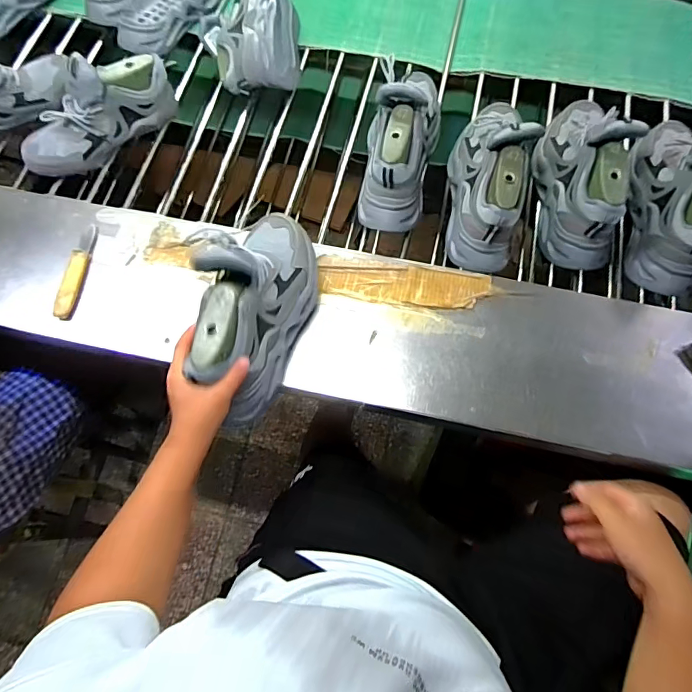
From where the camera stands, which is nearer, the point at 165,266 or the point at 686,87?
the point at 165,266

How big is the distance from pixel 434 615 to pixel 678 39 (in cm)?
116.0

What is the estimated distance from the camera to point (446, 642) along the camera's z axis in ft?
1.327

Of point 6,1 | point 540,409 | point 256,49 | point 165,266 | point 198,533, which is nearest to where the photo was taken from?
point 540,409

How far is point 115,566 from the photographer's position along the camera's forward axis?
0.449 meters

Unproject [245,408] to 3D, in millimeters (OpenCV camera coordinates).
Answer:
(-126, 79, 591)

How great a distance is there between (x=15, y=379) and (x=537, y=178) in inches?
38.15

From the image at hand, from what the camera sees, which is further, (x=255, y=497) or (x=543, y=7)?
(x=255, y=497)

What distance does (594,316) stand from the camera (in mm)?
702

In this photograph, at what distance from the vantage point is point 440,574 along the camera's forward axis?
0.611 metres

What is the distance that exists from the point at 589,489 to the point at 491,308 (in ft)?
0.958

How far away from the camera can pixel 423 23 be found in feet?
3.171

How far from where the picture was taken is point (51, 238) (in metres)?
0.759

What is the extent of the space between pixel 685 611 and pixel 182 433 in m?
0.506

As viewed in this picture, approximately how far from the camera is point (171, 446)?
52.1 cm

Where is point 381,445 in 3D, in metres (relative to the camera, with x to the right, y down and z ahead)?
(0.102, 0.284, 1.341)

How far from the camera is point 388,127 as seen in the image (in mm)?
697

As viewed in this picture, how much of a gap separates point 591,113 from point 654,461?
561 millimetres

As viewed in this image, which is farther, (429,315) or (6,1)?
(6,1)

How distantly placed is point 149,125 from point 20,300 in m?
0.378

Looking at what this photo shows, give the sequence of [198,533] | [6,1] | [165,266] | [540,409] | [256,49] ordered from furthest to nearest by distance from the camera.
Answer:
[198,533]
[6,1]
[256,49]
[165,266]
[540,409]

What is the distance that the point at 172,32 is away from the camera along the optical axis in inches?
35.85

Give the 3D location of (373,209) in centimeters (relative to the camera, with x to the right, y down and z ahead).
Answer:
(4.5, -21.8, 75.1)
